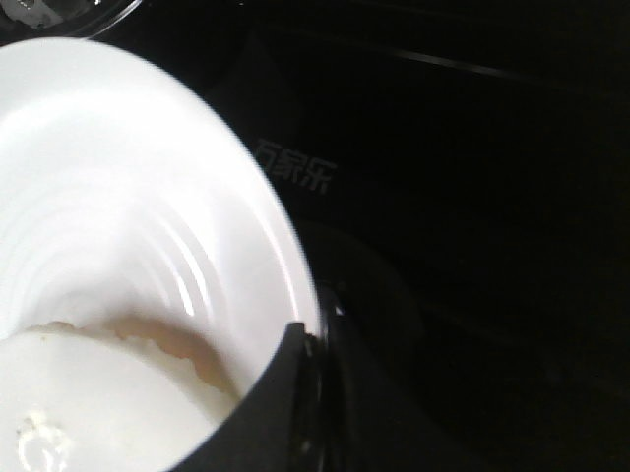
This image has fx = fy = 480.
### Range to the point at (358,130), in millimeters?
217 mm

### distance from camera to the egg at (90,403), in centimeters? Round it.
14 cm

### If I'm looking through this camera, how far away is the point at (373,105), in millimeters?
218 mm

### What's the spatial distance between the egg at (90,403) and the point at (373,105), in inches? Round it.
6 in

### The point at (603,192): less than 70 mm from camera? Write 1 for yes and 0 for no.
0

